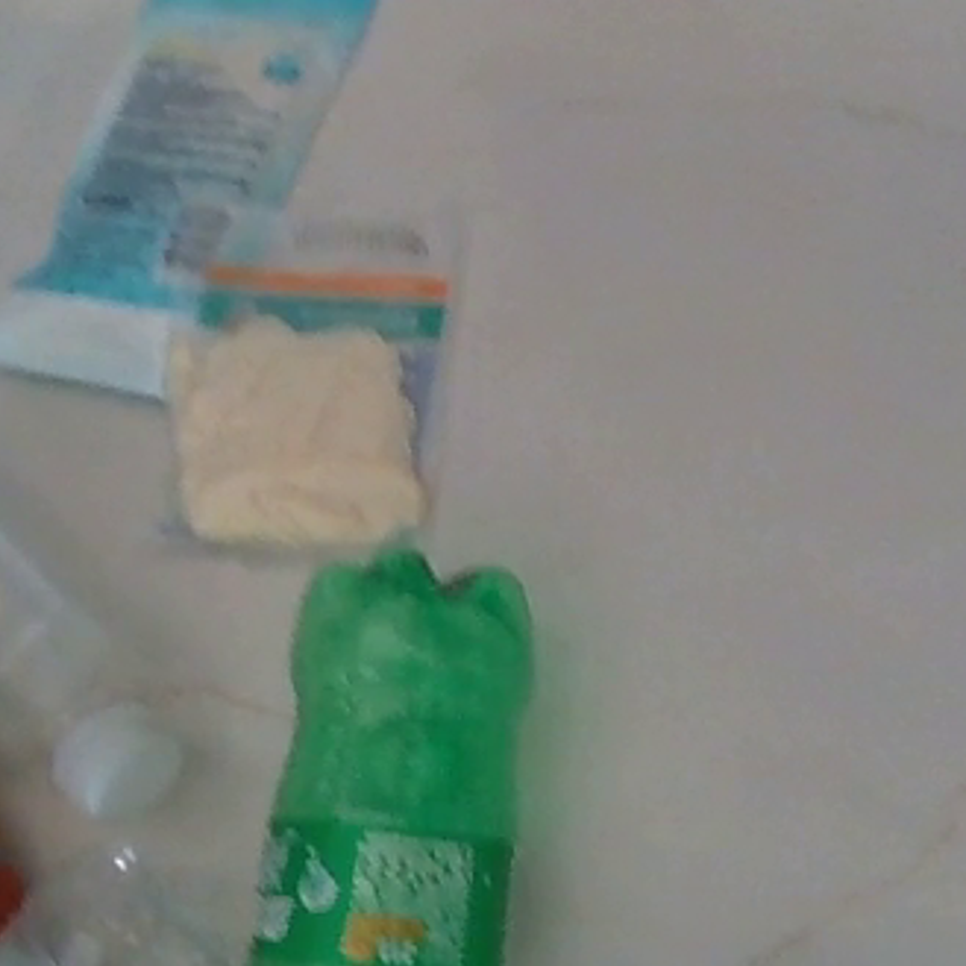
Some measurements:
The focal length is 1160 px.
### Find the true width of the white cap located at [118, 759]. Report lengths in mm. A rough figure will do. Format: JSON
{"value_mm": 28}

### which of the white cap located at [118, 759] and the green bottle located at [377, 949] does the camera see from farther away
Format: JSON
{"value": "white cap"}

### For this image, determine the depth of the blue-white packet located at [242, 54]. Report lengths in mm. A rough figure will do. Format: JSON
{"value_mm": 408}

